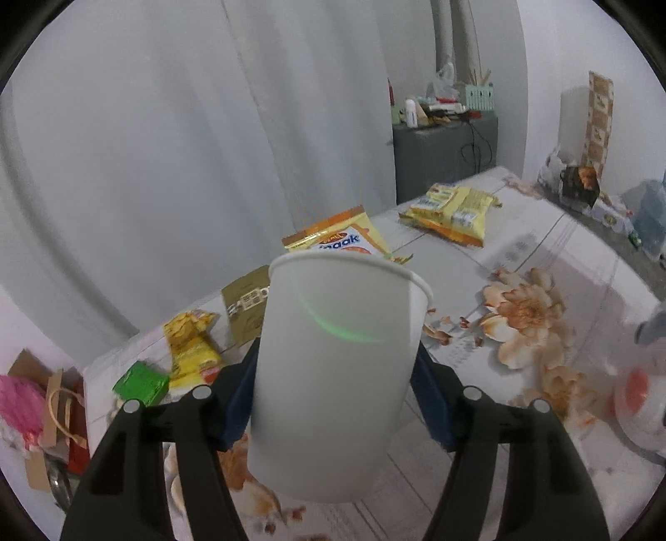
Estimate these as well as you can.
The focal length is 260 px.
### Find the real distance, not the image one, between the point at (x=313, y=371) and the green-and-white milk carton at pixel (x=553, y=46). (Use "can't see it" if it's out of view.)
can't see it

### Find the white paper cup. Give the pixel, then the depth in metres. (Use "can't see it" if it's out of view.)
(x=333, y=374), 0.077 m

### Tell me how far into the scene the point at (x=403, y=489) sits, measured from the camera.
Around 0.112 m

